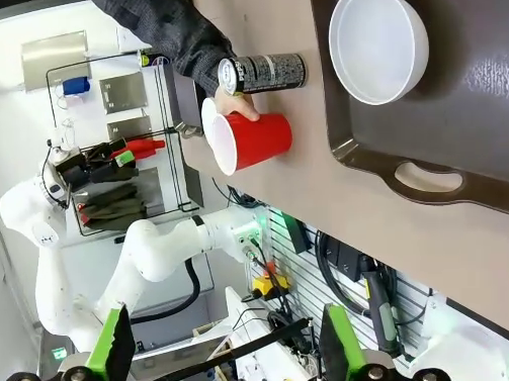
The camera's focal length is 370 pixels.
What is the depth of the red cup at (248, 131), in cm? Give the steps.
True size: about 7.8 cm
Endpoints: (241, 115), (261, 161)
Apparent size = sqrt((261 - 241)^2 + (161 - 115)^2) = 50 px
Distance from the camera = focal length * true size / apparent size = 370 * 7.8 / 50 = 57.7 cm
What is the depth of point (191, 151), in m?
1.125
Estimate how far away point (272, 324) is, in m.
1.093
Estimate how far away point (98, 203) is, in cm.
435.1
